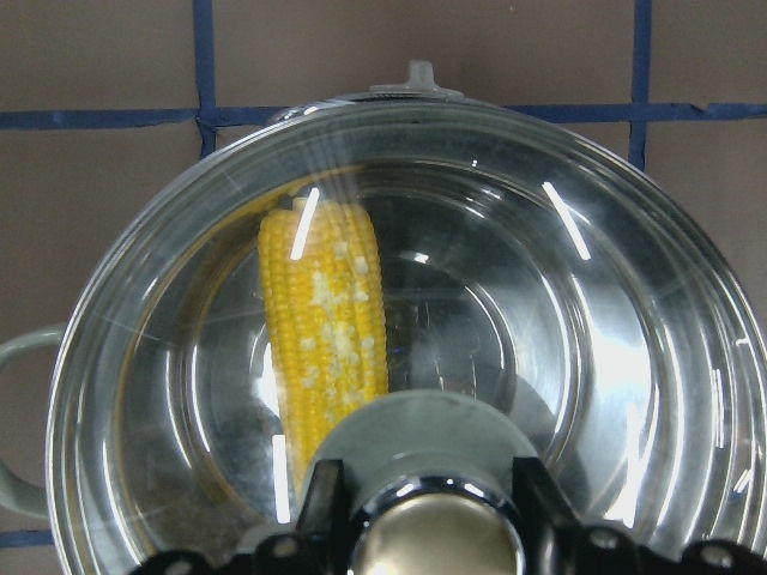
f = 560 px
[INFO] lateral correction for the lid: Left
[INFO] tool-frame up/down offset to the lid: Up 6 cm
